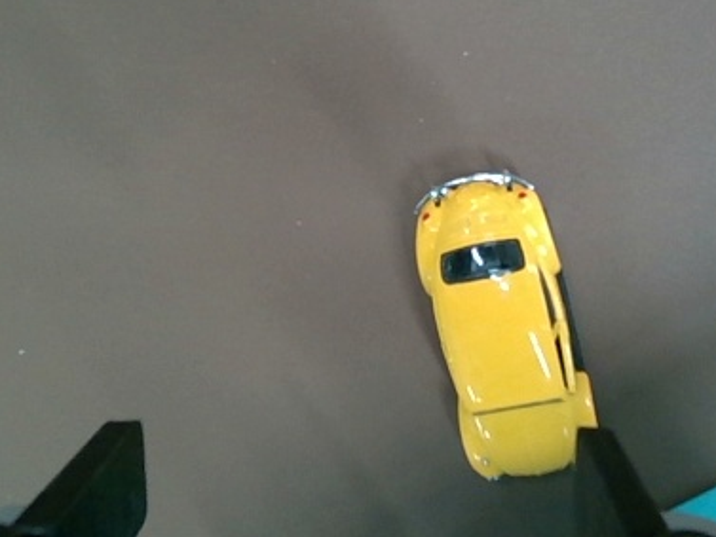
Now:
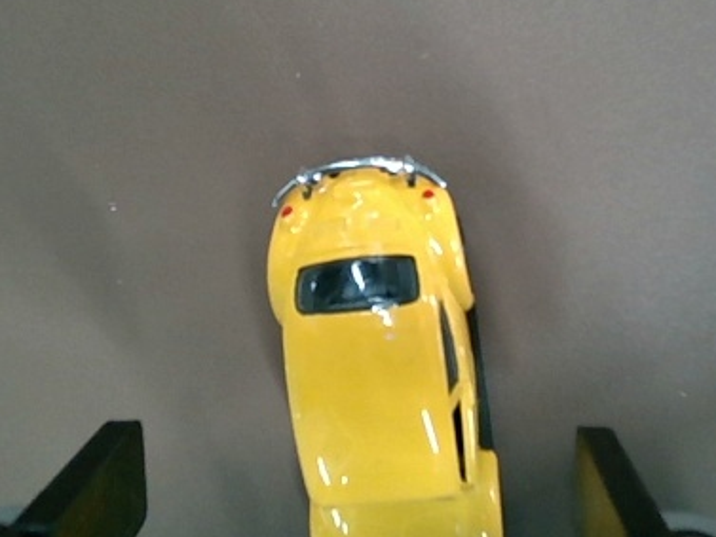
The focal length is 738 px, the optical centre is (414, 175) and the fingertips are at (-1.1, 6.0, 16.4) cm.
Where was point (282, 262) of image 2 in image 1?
[427, 252]
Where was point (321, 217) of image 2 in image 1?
[451, 218]
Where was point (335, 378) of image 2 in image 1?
[471, 328]
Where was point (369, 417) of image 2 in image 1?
[496, 352]
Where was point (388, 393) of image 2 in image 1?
[508, 334]
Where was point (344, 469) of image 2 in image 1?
[484, 390]
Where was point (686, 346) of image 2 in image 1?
out of view
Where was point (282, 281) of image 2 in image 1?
[428, 265]
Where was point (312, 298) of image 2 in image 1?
[450, 274]
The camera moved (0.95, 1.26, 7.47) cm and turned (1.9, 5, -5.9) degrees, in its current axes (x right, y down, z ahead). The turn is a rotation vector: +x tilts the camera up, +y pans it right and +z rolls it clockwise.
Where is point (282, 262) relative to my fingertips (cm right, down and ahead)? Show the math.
Match in image 1: (427, 252)
Lens distortion: small
Corrected for the turn = (427, 252) rotated by (-1.9, -5, 5.9) degrees = (353, 275)
Disparity in x = 353 − 282 = 71 px
Pixels from centre = 353 − 414 = -61 px
Depth = (focal length × move right − pixels from centre × move ahead) ÷ disparity = (738 × 0.95 − (-61) × 7.47) ÷ 71 = (701.1 − (-455.67)) ÷ 71 = 1156.77 ÷ 71 = 16.3 cm
Right of the camera = (x − centre x) × depth ÷ focal length = (282 − 414) × 16.3 ÷ 738 = -2.9 cm
Down from the camera = (y − centre y) × depth ÷ focal length = (262 − 175) × 16.3 ÷ 738 = 1.9 cm
Offset = (right, down, depth) − fingertips = (-2.9, 1.9, 16.3) − (-1.1, 6.0, 16.4) = (-1.8, -4.1, -0.1) cm
Is that point where the fingertips would close? no
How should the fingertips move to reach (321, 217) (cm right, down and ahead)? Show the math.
Match in image 1: (451, 218)
Lens distortion: small
Corrected for the turn = (451, 218) rotated by (-1.9, -5, 5.9) degrees = (381, 243)
Disparity in x = 381 − 321 = 60 px
Pixels from centre = 381 − 414 = -33 px
Depth = (focal length × move right − pixels from centre × move ahead) ÷ disparity = (738 × 0.95 − (-33) × 7.47) ÷ 60 = (701.1 − (-246.51)) ÷ 60 = 947.61 ÷ 60 = 15.8 cm
Right of the camera = (x − centre x) × depth ÷ focal length = (321 − 414) × 15.8 ÷ 738 = -2.0 cm
Down from the camera = (y − centre y) × depth ÷ focal length = (217 − 175) × 15.8 ÷ 738 = 0.9 cm
Offset = (right, down, depth) − fingertips = (-2.0, 0.9, 15.8) − (-1.1, 6.0, 16.4) = (-0.9, -5.1, -0.6) cm
Is that point where the fingertips would close? no
